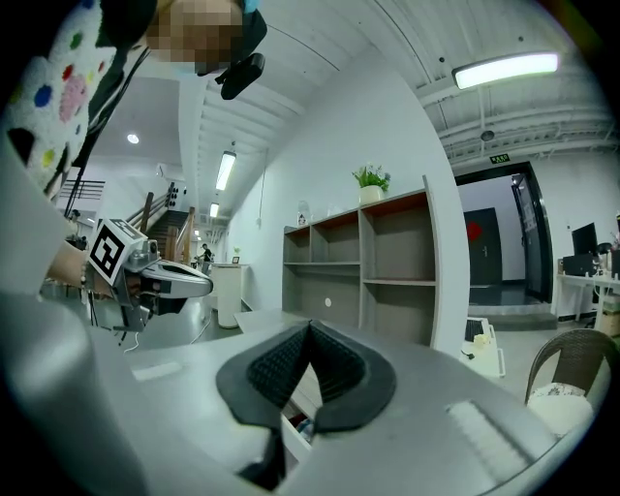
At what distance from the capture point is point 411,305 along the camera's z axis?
0.47 m

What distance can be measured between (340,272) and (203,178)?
3664mm

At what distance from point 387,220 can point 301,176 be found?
874 mm

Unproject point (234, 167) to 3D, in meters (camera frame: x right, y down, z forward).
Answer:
(-1.489, -1.579, 2.546)

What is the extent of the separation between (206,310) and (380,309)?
7.421 feet

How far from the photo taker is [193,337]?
1056 millimetres

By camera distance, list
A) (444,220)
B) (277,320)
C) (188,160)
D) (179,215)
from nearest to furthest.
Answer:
(444,220), (277,320), (188,160), (179,215)

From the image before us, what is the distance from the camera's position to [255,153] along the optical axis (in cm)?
225.4

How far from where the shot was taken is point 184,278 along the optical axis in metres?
0.17

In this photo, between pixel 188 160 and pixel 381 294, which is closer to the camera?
pixel 381 294

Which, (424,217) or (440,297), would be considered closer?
(440,297)

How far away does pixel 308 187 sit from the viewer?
1.09 m

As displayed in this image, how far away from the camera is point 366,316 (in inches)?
20.38

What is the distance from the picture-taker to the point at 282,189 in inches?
57.72

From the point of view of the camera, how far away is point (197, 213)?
3.71 meters

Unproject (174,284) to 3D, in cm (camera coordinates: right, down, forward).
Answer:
(-18.1, 5.3, 15.3)

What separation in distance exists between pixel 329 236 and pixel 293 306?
56.9 cm
